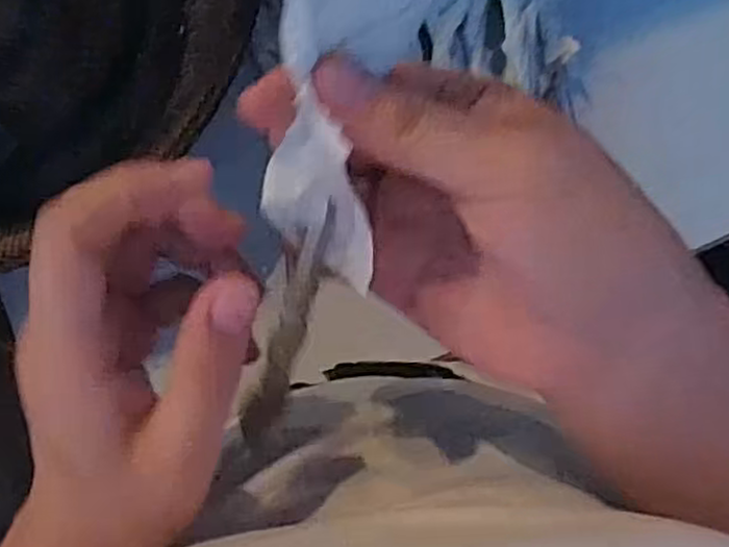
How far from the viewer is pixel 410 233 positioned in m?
0.238

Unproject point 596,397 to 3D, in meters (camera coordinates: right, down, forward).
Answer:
(0.062, 0.034, 0.221)

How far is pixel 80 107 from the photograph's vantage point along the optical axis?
37.8cm

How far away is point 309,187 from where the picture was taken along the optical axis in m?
0.200

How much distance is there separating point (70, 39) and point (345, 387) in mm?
235

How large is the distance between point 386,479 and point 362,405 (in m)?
0.042

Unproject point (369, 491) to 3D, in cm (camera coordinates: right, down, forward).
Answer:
(0.0, 7.1, 24.9)

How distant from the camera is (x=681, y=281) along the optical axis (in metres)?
0.215

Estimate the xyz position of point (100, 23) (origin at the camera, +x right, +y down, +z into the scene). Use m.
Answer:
(-0.140, -0.132, 0.384)

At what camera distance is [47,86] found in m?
0.377

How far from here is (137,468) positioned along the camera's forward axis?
19.9 cm

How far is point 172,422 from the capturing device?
0.198 m

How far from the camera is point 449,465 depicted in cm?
25.7

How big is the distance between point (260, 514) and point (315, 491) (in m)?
0.020

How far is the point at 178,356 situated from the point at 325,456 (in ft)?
0.267

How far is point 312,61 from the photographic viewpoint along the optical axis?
0.637 feet
